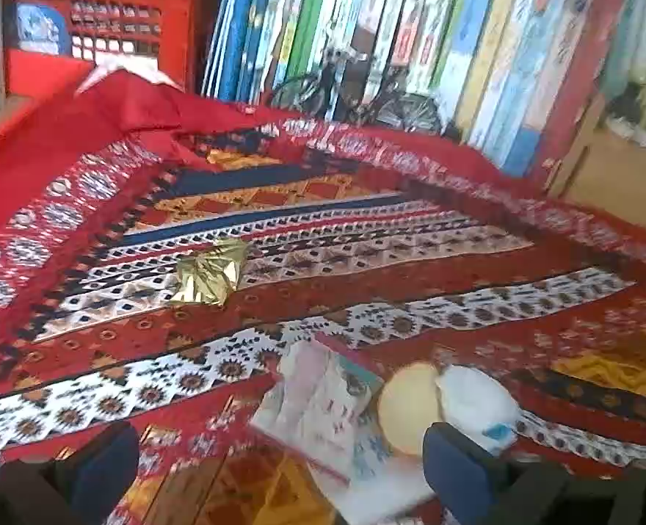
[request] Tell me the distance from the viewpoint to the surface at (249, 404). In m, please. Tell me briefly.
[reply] Looks like 0.300 meters.
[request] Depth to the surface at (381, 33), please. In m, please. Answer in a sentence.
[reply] It's 0.495 meters away.
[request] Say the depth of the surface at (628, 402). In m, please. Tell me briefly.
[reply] Somewhere near 0.360 meters.
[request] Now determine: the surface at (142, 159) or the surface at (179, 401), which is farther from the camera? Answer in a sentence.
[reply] The surface at (142, 159) is deeper.
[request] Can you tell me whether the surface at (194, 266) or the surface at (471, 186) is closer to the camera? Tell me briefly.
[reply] Going with the surface at (194, 266).
